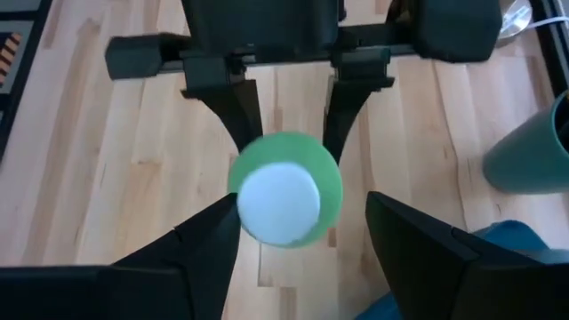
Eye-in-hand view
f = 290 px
After a horizontal mirror of the image, is the white cap at pixel [279, 195] found to the right or left of the teal cup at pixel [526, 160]?
A: left B: right
Answer: B
If a divider were set up midway between the teal cup and the white cap at pixel [279, 195], which compartment would the white cap at pixel [279, 195] end up in, from the camera's view: left or right?
A: right B: left
Answer: B
